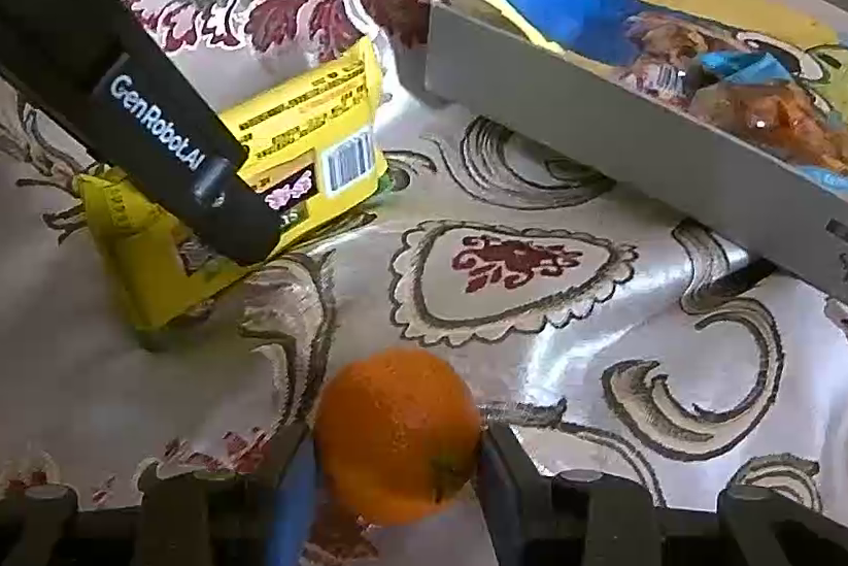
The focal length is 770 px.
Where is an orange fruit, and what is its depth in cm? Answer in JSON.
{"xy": [398, 421], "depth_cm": 13.7}
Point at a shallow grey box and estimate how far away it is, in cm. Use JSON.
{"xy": [707, 174], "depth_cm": 22.4}
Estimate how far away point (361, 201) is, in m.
0.247
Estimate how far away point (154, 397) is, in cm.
19.4
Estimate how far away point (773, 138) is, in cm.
23.6
